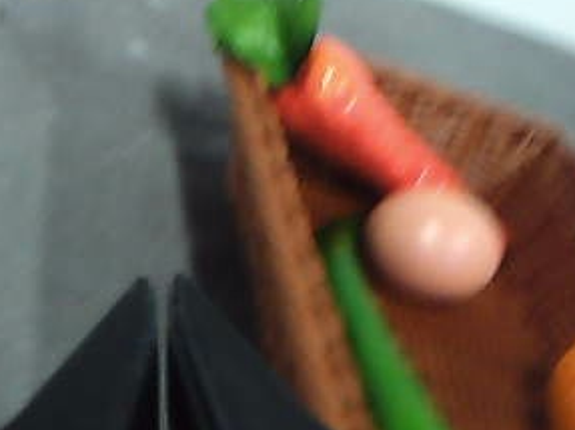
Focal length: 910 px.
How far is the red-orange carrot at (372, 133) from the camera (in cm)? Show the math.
Real span ≈ 3.8 cm
Opposite edges: (338, 167), (398, 108)
Span in pixels = √((398 - 338)² + (167 - 108)²) = 84 px
Depth = focal length · real span / span in pixels = 910 · 3.8 / 84 = 41.2 cm
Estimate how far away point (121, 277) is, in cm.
34.4
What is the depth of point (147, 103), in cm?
46.8
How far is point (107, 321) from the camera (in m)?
0.11
